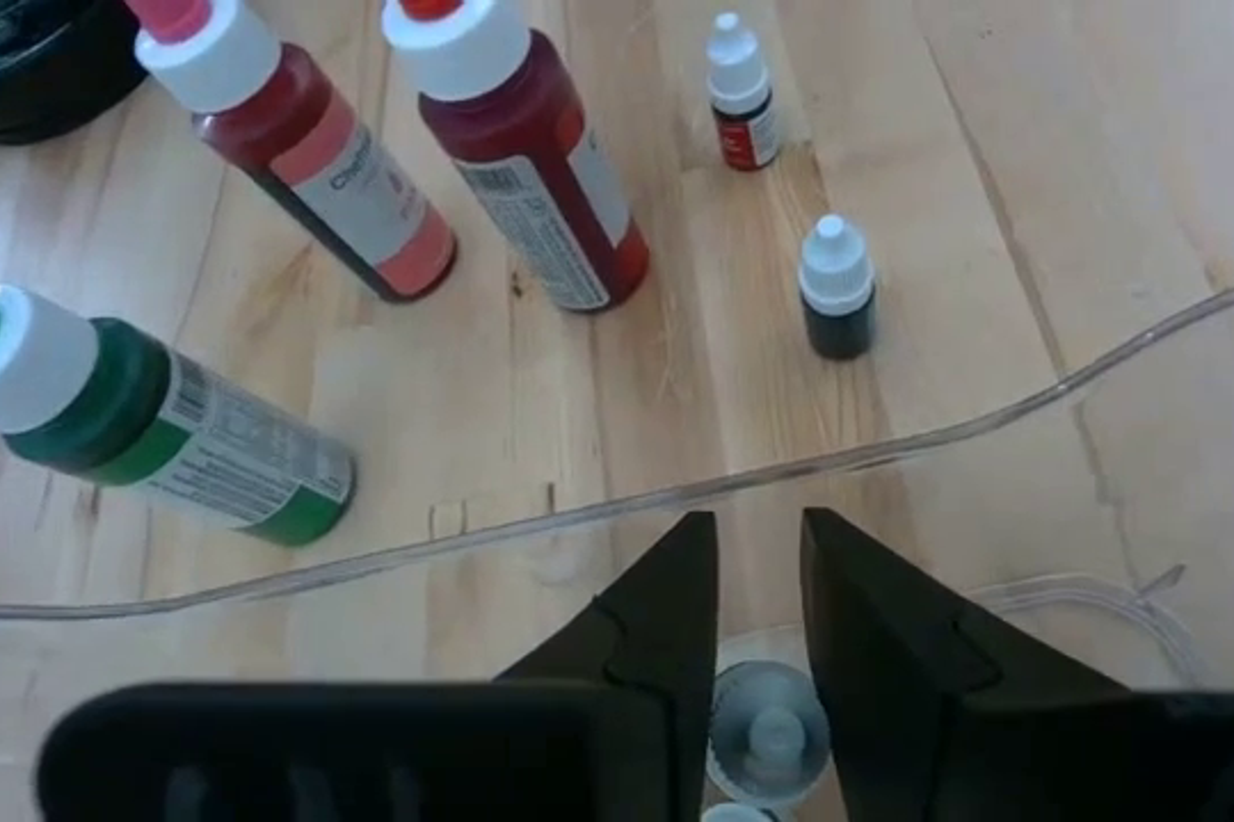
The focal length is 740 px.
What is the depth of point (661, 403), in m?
0.212
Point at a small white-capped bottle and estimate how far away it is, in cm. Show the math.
Position in the image: (741, 90)
Opposite edges: (712, 95), (771, 86)
Size in pixels = √((771 − 712)² + (95 − 86)²) = 60 px
True size ≈ 1.7 cm
Distance = focal length × true size ÷ size in pixels = 740 × 1.7 ÷ 60 = 21.0 cm
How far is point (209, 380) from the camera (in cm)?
17.8
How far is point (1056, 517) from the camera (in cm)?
17.6
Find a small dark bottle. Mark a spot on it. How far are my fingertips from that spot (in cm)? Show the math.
Where the fingertips would meet: at (767, 548), depth ≈ 11.0 cm
Small dark bottle: at (837, 272), depth ≈ 17.2 cm
Forward = object depth − fingertip depth = 17.2 − 11.0 = 6.2 cm
Right of the fingertips ≈ 2.2 cm
Down from the fingertips ≈ -5.3 cm
Total distance = √(forward² + right² + down²) = √(6.2² + 2.2² + (-5.3)²) = 8.4 cm
